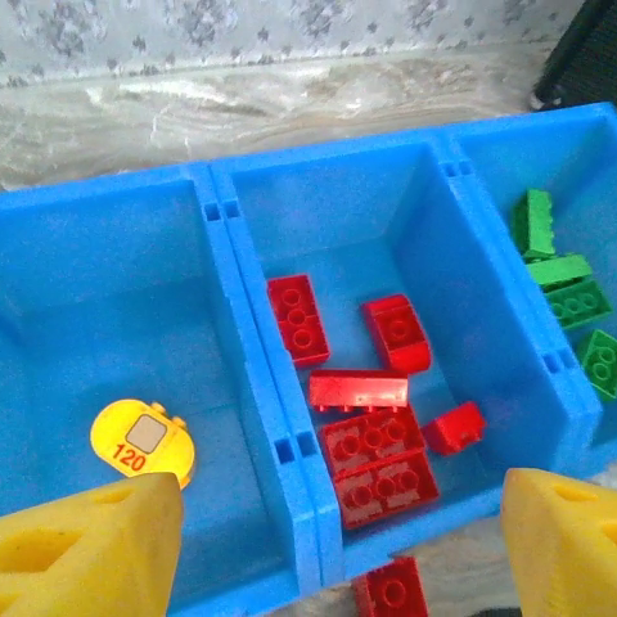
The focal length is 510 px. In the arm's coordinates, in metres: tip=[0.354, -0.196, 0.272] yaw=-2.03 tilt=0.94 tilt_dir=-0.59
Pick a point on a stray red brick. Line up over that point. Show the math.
Stray red brick: at (391, 595)
Going straight down, the gripper lands at: (266, 550)
Error right in the image ≈ 0.070 m
Error up in the image ≈ -0.024 m
Image right, in the arm's axes = (cos(yaw), sin(yaw)) = (cos(-2.03), sin(-2.03)) = (-0.443, -0.896)
Image up, in the arm's axes = (-sin(yaw), cos(yaw)) = (0.896, -0.443)
Move = error right * image right + error up * image up = 0.070 * (-0.443, -0.896) + (-0.024) * (0.896, -0.443) = (-0.053, -0.052) m
Target = tip + move = (0.354, -0.196) + (-0.053, -0.052) = (0.301, -0.248) m
Distance to move = sqrt((-0.053)^2 + (-0.052)^2) = 0.074 m
Lined up to begin with (within 0.02 m)? 0.074 >= 0.02, so no
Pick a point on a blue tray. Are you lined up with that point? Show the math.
Blue tray: at (251, 341)
Going straight down, the gripper lands at: (266, 550)
Error right in the image ≈ -0.019 m
Error up in the image ≈ 0.091 m
Image right, in the arm's axes = (cos(yaw), sin(yaw)) = (cos(-2.03), sin(-2.03)) = (-0.443, -0.896)
Image up, in the arm's axes = (-sin(yaw), cos(yaw)) = (0.896, -0.443)
Move = error right * image right + error up * image up = -0.019 * (-0.443, -0.896) + 0.091 * (0.896, -0.443) = (0.090, -0.023) m
Target = tip + move = (0.354, -0.196) + (0.090, -0.023) = (0.444, -0.219) m
Distance to move = sqrt(0.090^2 + (-0.023)^2) = 0.093 m
Lined up (within 0.02 m)? 0.093 >= 0.02, so no
